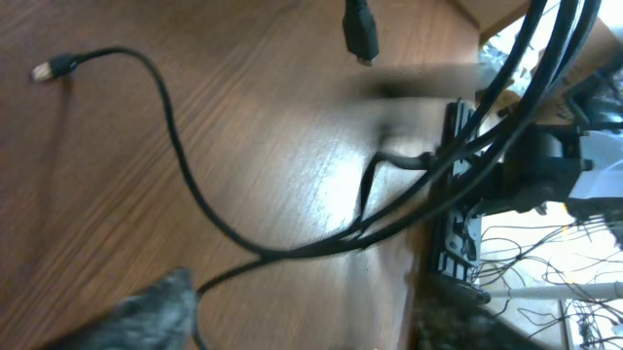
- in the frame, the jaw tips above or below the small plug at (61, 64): below
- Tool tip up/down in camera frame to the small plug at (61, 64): up
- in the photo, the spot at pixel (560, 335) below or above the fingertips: below
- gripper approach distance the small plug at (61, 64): 219 millimetres
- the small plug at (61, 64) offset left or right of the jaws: 221 millimetres left
